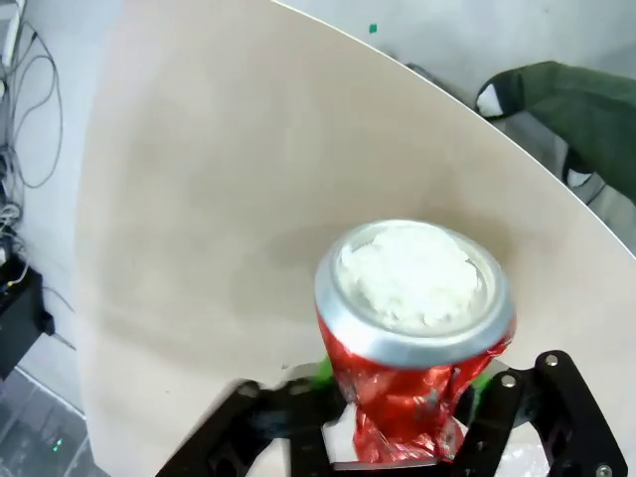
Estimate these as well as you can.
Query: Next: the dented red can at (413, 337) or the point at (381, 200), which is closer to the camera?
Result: The dented red can at (413, 337).
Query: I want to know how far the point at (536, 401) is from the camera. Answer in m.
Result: 0.092 m.
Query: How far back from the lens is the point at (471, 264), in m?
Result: 0.103 m.
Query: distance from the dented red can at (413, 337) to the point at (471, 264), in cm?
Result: 3.3 cm.
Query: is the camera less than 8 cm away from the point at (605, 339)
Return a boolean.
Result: False
